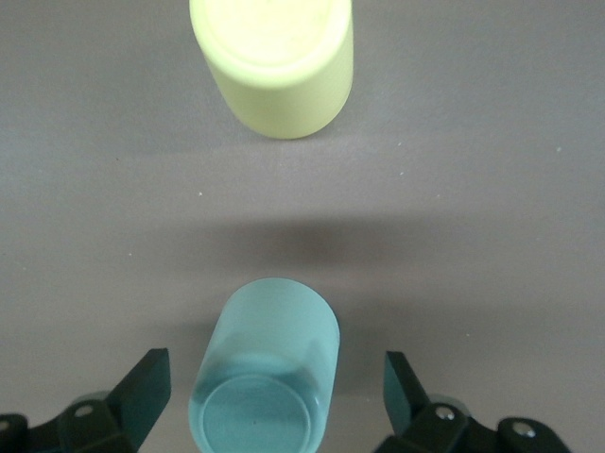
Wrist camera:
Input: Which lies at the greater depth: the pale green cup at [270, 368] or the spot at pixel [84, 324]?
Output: spot at pixel [84, 324]
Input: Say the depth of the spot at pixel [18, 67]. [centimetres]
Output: 20.9
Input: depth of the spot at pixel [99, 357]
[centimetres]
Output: 23.1
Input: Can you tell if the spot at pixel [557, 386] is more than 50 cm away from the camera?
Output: No.
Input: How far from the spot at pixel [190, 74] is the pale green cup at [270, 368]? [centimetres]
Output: 16.5
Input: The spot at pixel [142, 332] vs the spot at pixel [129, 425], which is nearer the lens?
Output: spot at pixel [129, 425]
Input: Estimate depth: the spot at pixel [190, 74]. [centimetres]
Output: 20.7
